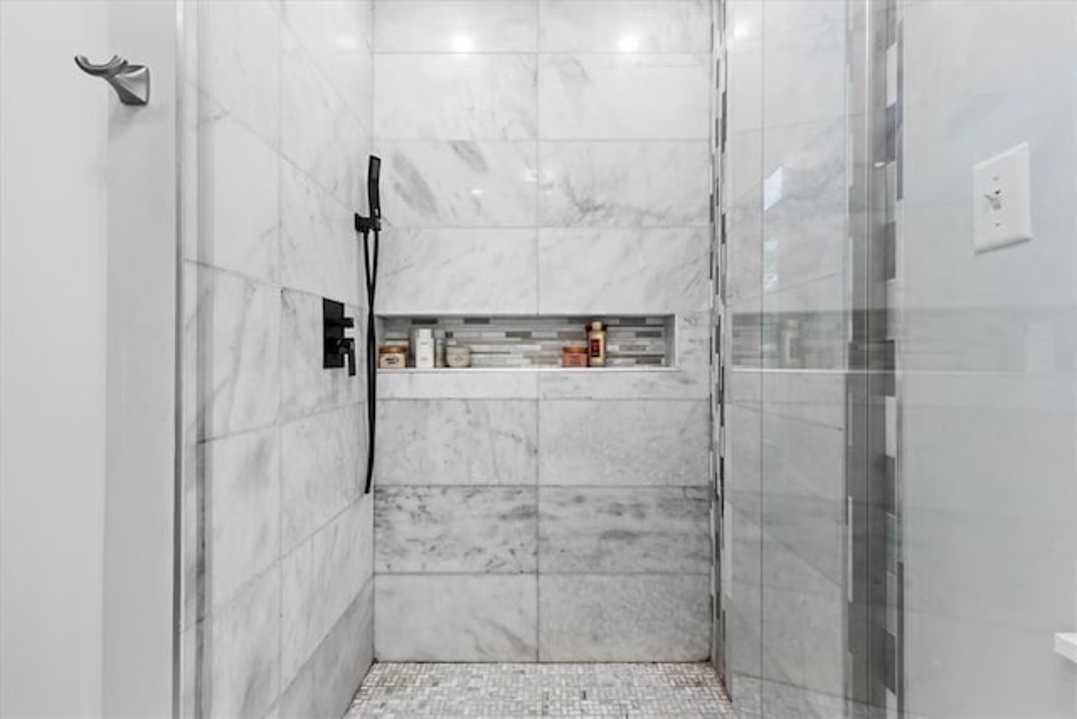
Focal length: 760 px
The black shower hose at pixel 371,351 sits 2.70 m from the camera.
From the lens, the marble ledge at pixel 495,381 is about 2.79 m away.
Comparing the shower niche at pixel 542,339 and the point at 145,462, the more distant object is the shower niche at pixel 542,339.
The estimated depth of the point at 837,125 from the camera is 1.53 m.
